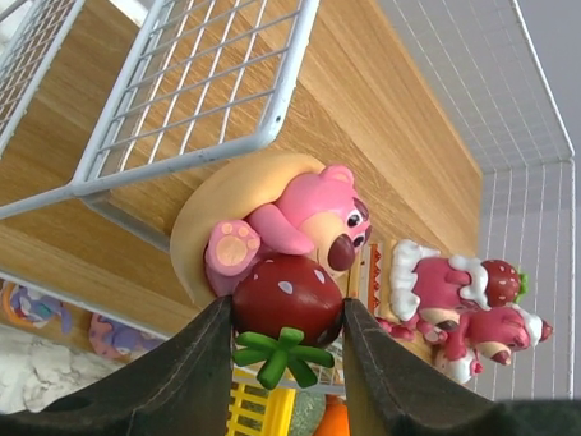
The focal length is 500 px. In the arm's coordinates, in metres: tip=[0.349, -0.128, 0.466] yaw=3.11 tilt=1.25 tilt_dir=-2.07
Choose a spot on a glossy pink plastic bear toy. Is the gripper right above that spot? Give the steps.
Glossy pink plastic bear toy: pixel (319, 218)
Where the gripper would land: (211, 310)
Offset right in the image ≈ 0.004 m
Offset up in the image ≈ 0.027 m
Image right, in the arm's axes = (cos(yaw), sin(yaw)) = (cos(3.11), sin(3.11)) = (-1.000, 0.032)
Image up, in the arm's axes = (-sin(yaw), cos(yaw)) = (-0.032, -1.000)
Move = offset right * image right + offset up * image up = 0.004 * (-1.000, 0.032) + 0.027 * (-0.032, -1.000) = (-0.005, -0.027) m
New position = tip + move = (0.349, -0.128) + (-0.005, -0.027) = (0.344, -0.155) m
Distance to move = sqrt((-0.005)^2 + (-0.027)^2) = 0.027 m
Lined up (within 0.02 m)? 0.027 >= 0.02, so no
